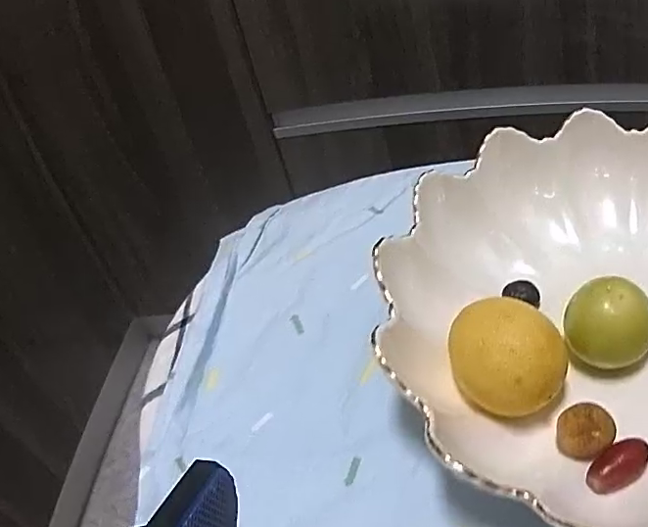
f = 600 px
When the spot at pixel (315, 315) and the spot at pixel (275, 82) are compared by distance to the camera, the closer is the spot at pixel (315, 315).
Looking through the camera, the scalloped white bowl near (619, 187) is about 35 cm away.
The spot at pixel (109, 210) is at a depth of 89 cm.
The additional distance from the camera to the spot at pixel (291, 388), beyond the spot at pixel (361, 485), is 6 cm.
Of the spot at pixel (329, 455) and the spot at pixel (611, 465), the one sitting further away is the spot at pixel (329, 455).
